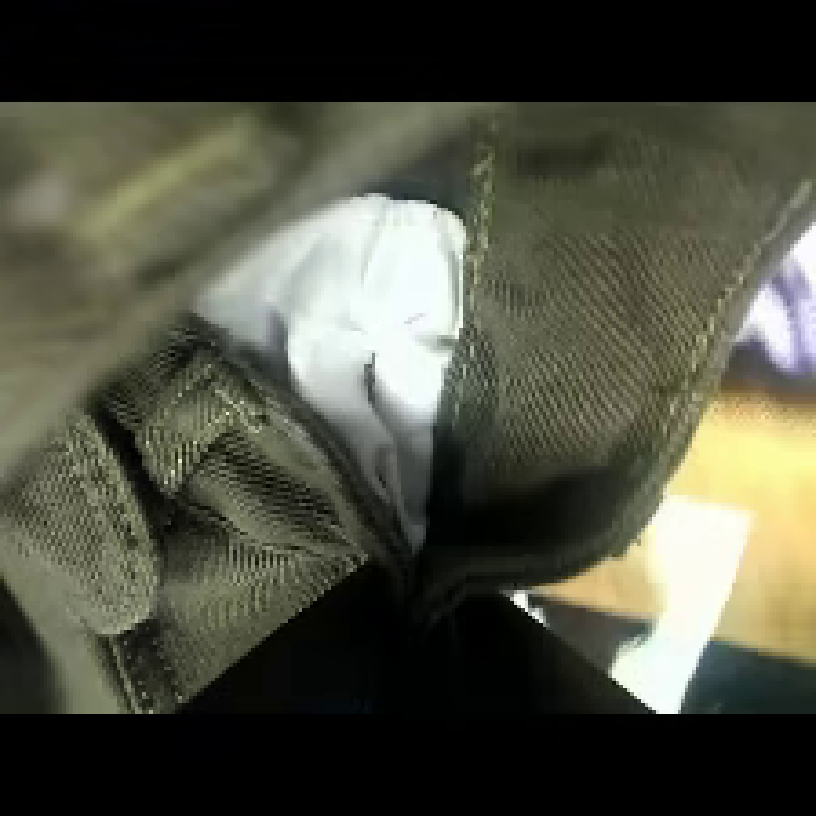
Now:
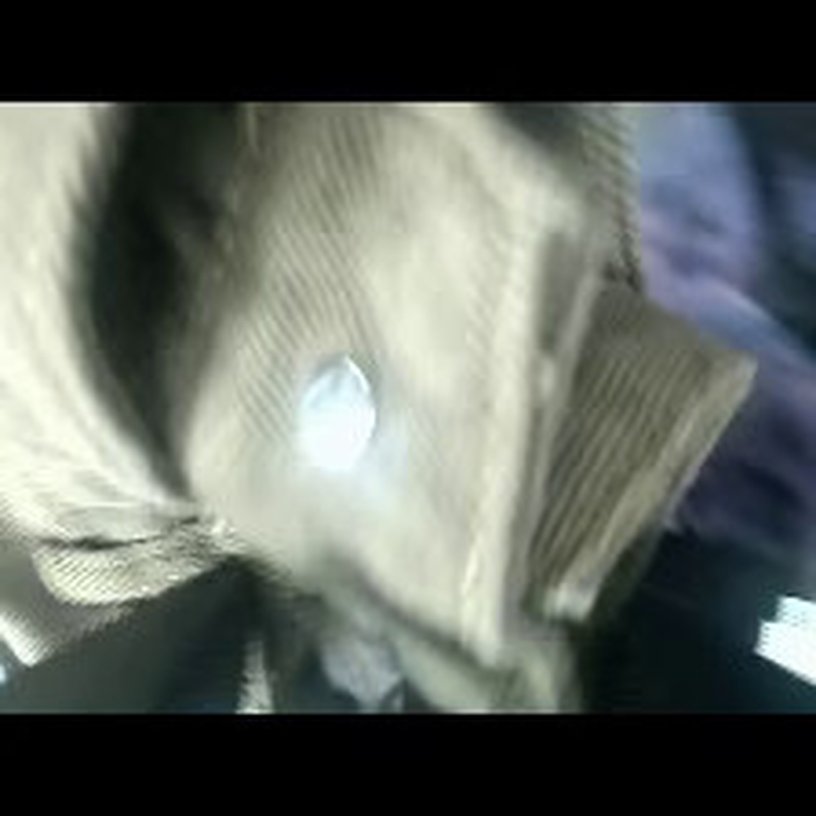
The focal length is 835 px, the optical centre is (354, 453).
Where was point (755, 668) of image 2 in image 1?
on the gripper
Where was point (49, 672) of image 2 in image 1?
on the gripper
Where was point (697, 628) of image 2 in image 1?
on the gripper
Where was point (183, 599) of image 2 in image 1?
on the gripper
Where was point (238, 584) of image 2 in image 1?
on the gripper
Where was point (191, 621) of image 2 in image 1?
on the gripper
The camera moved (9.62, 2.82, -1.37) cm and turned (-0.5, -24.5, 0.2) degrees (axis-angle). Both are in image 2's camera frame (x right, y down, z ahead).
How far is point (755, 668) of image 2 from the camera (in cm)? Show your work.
Match in image 1: it moves with the camera, so can't triangulate
Estimated depth ~ 11.1 cm
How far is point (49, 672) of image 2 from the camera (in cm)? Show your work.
Match in image 1: it moves with the camera, so can't triangulate
Estimated depth ~ 10.9 cm
